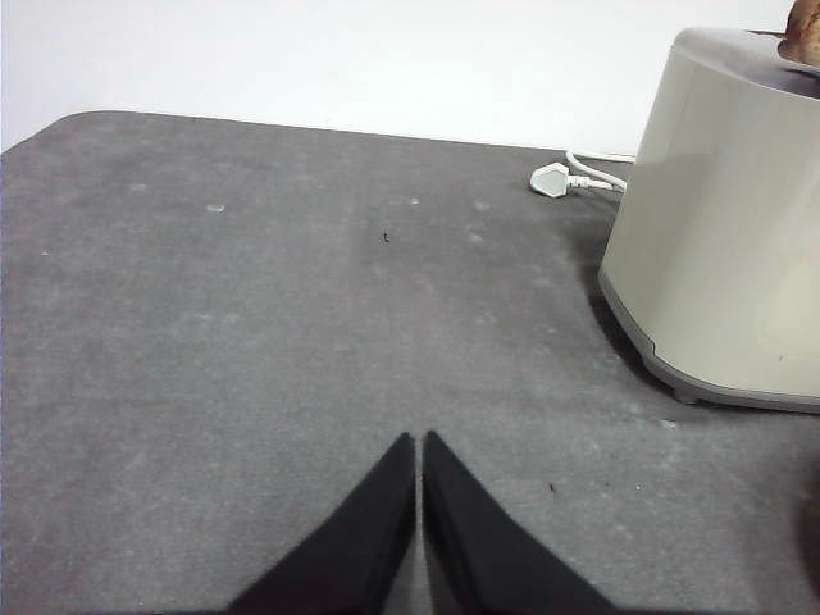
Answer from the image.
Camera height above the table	8.4 inches
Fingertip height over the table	4.8 inches
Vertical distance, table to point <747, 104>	6.4 inches
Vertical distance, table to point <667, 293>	2.4 inches
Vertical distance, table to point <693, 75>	6.5 inches
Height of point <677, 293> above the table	2.5 inches
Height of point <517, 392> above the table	0.0 inches
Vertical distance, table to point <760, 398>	0.8 inches
